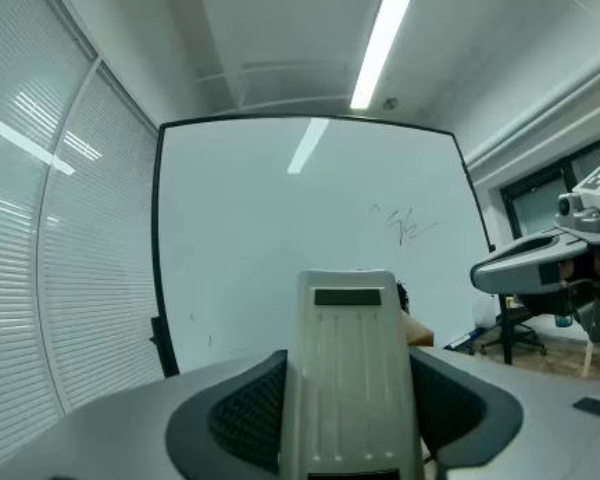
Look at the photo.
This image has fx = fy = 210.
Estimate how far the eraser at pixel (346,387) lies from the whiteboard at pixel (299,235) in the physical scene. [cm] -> Roughly 53.4 cm.
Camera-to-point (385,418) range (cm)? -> It's roughly 7.2 cm from the lens.
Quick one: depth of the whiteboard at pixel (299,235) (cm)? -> Somewhere near 61.1 cm.
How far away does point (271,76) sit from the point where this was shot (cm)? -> Estimated at 249.3 cm.
